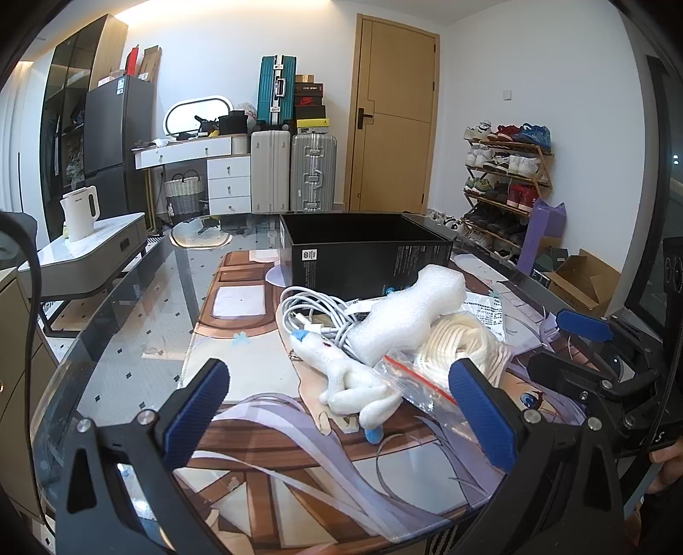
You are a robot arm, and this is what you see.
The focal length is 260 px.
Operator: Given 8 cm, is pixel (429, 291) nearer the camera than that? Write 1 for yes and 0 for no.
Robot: 0
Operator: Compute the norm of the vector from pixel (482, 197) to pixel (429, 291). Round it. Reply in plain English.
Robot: Measured in 3D, the distance from pixel (482, 197) to pixel (429, 291) is 181 cm.
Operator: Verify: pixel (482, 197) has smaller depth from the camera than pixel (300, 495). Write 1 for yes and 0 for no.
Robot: 0
